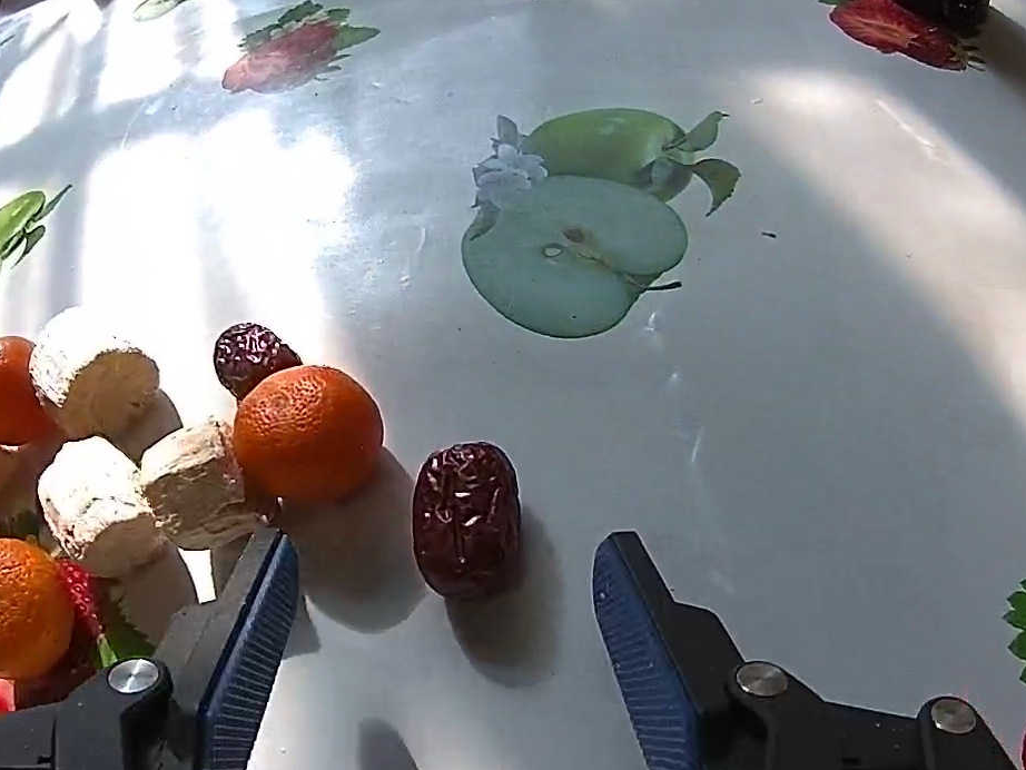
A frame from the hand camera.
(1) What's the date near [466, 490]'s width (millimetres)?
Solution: 21 millimetres
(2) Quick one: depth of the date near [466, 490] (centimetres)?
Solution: 13 centimetres
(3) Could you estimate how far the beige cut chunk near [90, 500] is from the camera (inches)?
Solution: 6 inches
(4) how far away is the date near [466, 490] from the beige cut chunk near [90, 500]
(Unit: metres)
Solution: 0.09 metres
